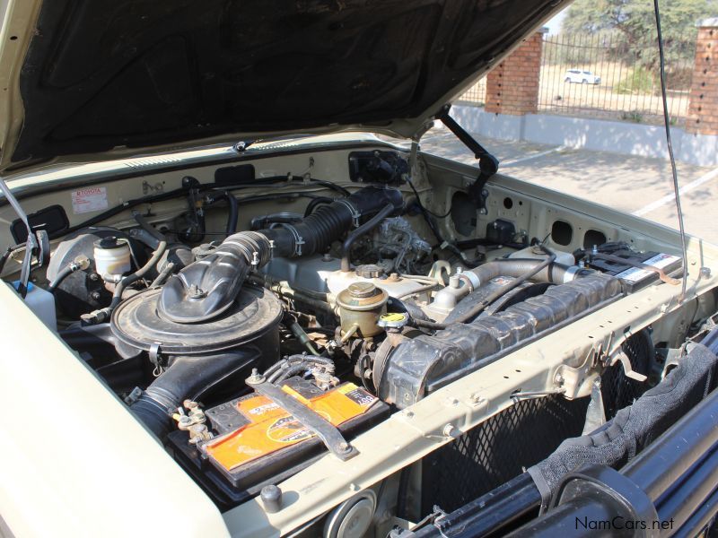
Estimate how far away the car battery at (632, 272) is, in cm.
233.2
